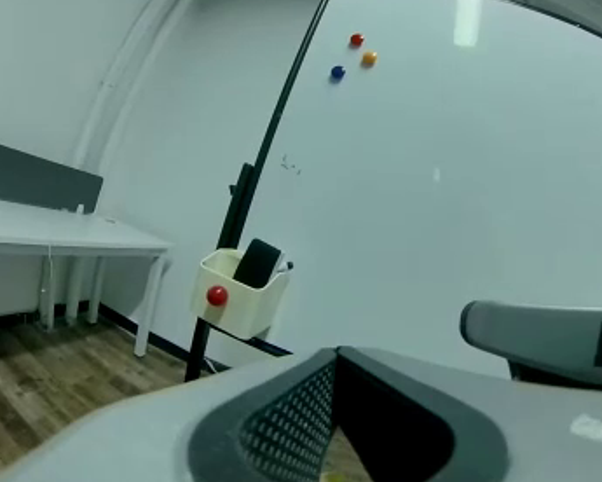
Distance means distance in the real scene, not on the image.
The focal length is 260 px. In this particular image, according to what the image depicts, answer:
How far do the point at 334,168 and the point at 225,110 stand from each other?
1384 millimetres

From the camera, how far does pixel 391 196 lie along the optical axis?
424 mm

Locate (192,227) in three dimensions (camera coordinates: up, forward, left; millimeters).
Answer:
(76, 1574, 666)

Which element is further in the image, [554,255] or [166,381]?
[166,381]

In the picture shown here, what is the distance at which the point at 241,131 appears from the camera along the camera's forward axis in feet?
4.922

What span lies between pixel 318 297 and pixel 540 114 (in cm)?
53.9

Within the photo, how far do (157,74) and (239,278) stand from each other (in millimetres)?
2002

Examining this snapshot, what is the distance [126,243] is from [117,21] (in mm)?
1367

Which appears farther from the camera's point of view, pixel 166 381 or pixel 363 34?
pixel 166 381

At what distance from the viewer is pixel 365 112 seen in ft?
1.461

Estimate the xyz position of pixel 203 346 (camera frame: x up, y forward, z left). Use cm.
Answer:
(-21.7, 51.3, 20.1)

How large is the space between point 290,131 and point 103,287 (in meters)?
2.018

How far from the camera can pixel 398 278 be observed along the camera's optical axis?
412 mm

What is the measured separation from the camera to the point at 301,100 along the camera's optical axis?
485 millimetres

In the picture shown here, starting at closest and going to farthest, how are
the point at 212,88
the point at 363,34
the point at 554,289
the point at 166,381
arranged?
the point at 554,289 < the point at 363,34 < the point at 166,381 < the point at 212,88

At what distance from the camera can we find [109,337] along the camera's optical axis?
1.567m

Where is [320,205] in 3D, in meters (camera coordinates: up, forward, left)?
(0.063, 0.460, -0.034)

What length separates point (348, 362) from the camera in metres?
0.095

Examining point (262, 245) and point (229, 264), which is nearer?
point (262, 245)

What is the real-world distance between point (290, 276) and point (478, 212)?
34.3 cm

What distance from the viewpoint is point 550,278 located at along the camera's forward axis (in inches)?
13.09

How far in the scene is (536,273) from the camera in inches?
13.44

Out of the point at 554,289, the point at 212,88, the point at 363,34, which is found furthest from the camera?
the point at 212,88
